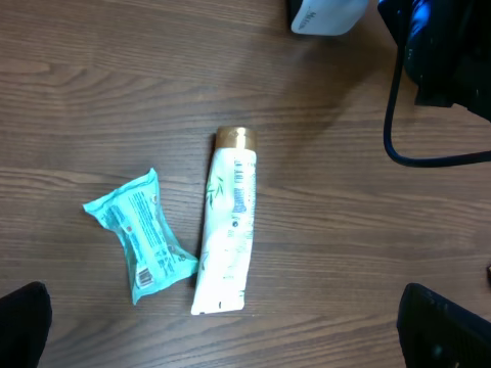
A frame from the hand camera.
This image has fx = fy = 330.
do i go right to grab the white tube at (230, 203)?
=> yes
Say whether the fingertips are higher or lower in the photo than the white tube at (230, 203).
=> lower
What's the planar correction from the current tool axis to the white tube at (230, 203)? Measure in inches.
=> right: 0.5 in; down: 4.2 in
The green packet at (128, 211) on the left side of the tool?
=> yes
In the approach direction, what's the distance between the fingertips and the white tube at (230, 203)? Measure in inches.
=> 9.8 in
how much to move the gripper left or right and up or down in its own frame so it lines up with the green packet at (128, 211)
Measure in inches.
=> left: 3.8 in; down: 4.2 in
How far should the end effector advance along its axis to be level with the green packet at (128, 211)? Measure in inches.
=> 9.1 in
